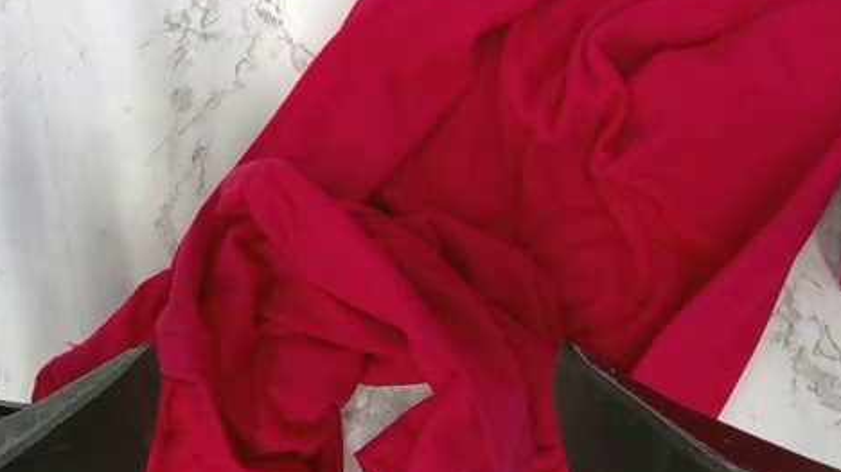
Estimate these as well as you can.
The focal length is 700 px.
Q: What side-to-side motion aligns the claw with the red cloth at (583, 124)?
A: right by 9.0 centimeters
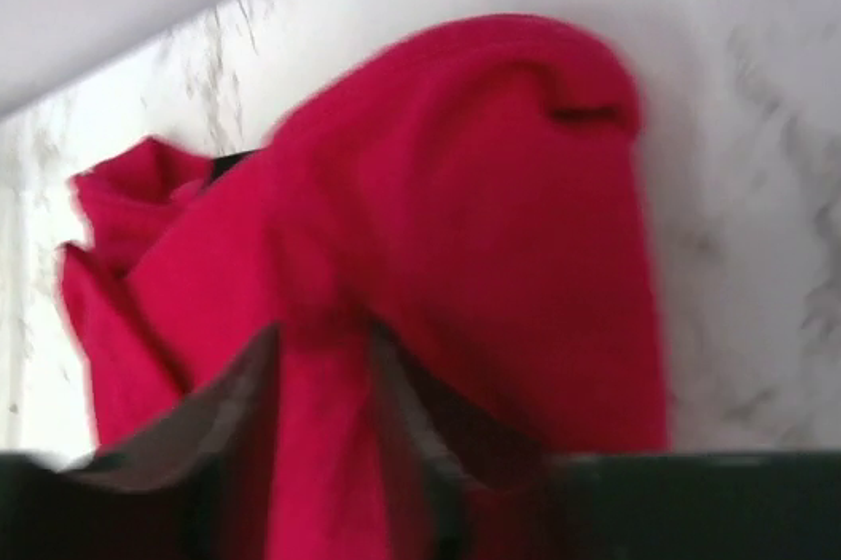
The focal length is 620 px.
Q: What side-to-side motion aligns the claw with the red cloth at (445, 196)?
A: right by 2.5 centimeters
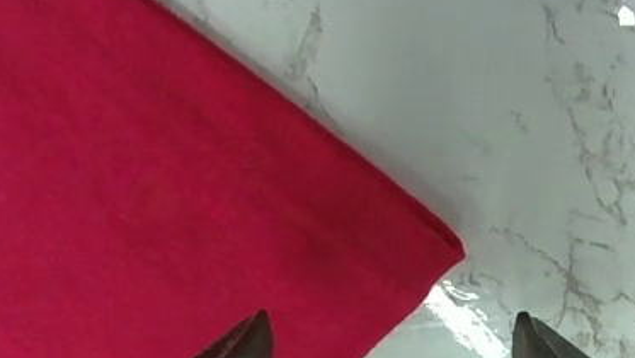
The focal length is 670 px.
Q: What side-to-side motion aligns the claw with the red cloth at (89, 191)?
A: left by 7.6 centimeters
